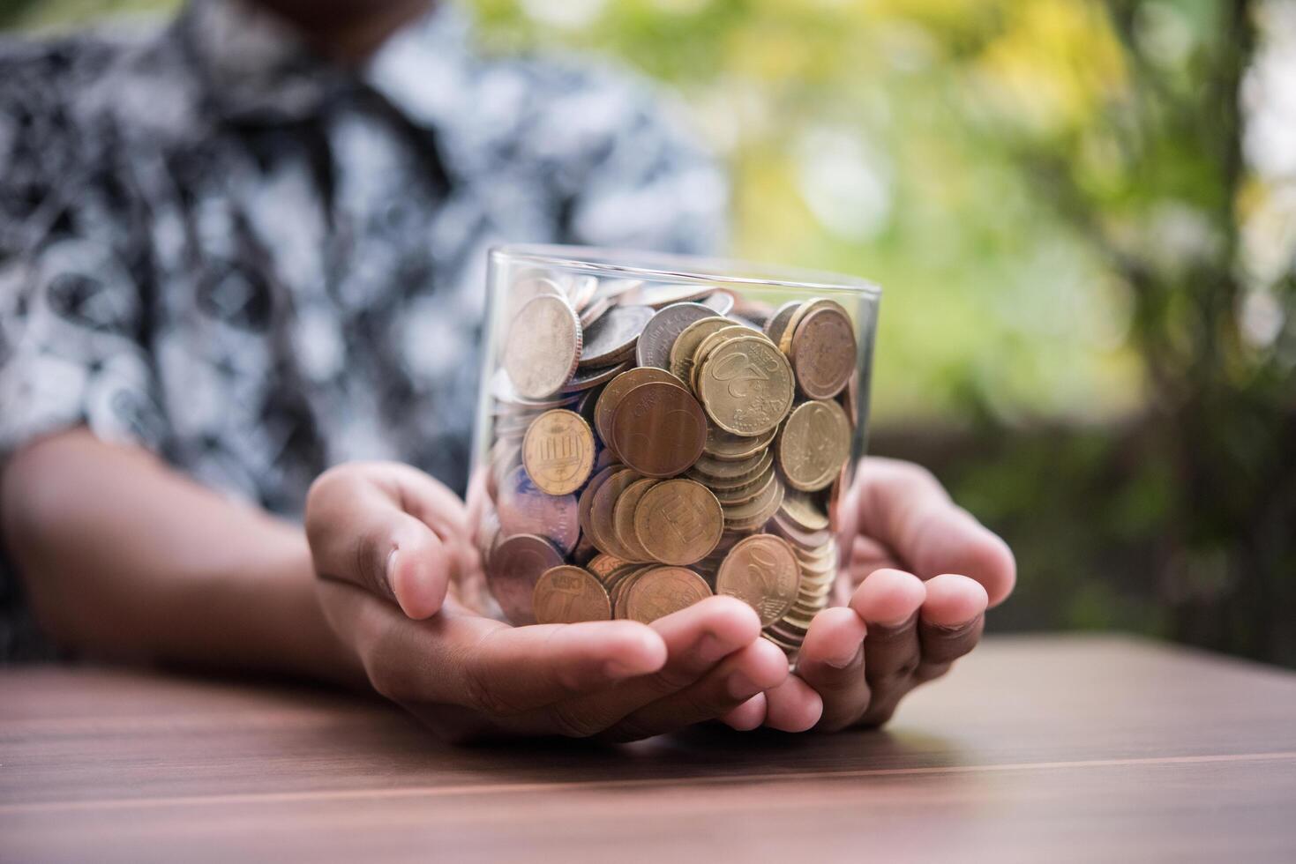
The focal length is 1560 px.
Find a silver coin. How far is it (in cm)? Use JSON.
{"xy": [668, 331], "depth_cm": 34.0}
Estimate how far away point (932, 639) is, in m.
0.349
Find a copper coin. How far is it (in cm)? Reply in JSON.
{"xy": [542, 346], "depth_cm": 35.3}
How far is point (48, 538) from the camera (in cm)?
51.2
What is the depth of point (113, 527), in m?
0.500
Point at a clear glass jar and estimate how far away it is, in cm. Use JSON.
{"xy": [666, 433], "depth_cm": 33.9}
